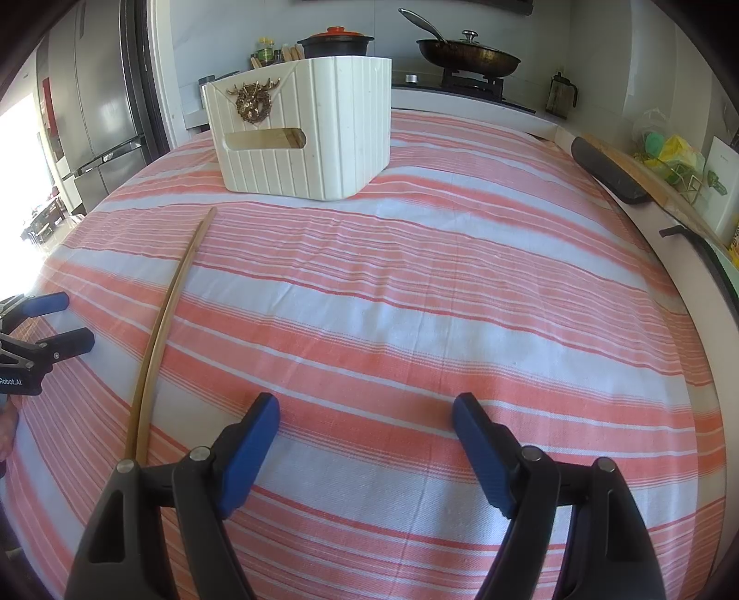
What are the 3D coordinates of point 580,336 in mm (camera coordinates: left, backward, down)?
(-132, -136, 10)

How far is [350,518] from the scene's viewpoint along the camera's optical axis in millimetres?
89

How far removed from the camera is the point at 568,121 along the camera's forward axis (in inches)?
24.75

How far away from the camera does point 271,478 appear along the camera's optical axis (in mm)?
97

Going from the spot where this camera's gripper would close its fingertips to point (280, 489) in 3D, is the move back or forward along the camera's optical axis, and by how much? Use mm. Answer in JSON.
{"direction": "back", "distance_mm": 35}

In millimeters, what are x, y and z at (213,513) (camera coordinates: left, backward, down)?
(35, -48, 45)

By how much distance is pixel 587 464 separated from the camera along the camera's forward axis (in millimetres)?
91

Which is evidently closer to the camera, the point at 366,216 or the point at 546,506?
the point at 546,506

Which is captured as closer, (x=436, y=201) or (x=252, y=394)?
(x=252, y=394)

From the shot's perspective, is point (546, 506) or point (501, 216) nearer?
point (546, 506)

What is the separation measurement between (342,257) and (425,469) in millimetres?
133

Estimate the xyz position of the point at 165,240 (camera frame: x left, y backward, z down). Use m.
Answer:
(0.182, -0.206, -0.072)

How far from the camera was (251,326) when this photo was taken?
0.145m

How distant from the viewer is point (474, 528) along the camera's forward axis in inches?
3.21

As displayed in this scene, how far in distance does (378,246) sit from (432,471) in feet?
0.461

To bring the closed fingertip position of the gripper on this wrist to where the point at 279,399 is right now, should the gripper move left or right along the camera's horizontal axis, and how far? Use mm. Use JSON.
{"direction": "left", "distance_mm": 39}

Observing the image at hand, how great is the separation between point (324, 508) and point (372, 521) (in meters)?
0.019

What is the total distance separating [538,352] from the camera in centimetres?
13.1

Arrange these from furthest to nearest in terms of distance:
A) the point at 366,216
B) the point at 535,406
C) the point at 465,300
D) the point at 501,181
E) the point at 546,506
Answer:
the point at 501,181 > the point at 366,216 > the point at 465,300 > the point at 535,406 > the point at 546,506

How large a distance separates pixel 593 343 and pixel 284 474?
0.183 metres

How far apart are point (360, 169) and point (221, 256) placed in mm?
136

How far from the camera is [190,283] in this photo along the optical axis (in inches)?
6.62

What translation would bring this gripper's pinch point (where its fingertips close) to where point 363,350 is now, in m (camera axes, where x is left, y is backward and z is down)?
(0.002, -0.007, -0.022)

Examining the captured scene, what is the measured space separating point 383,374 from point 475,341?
0.051 m

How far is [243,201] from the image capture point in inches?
9.09

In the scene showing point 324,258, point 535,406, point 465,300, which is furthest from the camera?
point 324,258

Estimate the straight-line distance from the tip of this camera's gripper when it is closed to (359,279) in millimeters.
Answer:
70
